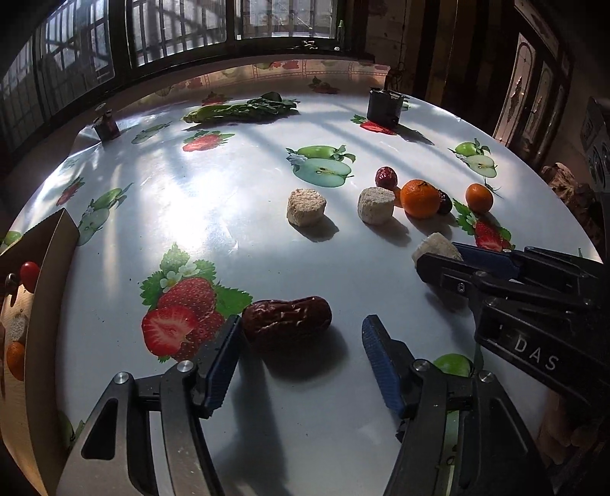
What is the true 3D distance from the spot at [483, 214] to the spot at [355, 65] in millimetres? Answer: 522
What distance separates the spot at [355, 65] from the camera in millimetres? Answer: 449
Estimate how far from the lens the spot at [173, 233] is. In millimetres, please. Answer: 165
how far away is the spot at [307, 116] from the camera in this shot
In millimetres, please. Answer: 333
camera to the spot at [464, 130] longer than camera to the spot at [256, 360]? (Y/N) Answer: Y
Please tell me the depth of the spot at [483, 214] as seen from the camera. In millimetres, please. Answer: 194
